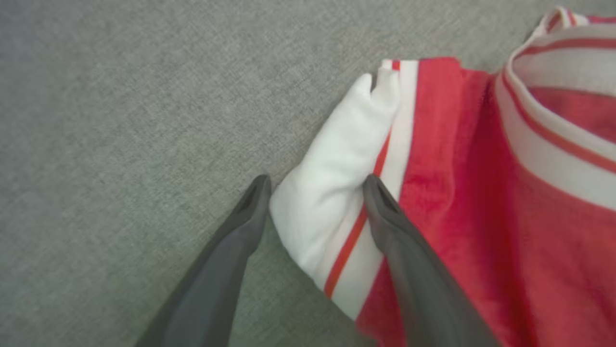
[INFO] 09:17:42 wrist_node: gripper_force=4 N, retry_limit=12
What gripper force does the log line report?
The log line reports a gripper force of 4 N.
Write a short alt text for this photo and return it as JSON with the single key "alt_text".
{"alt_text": "Two dark gripper fingers at the edge of a red and white striped cloth on a grey surface"}
What depth does the camera see the point at x=327, y=169 at? I need it in cm.
9.0cm
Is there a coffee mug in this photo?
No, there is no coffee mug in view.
Need depth of the spot at pixel x=543, y=86 from the camera. I need it in cm.
8.1cm
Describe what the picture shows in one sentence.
A gripper's two dark fingers are positioned around the white edge of a crumpled red and white fabric item lying on a plain grey surface.
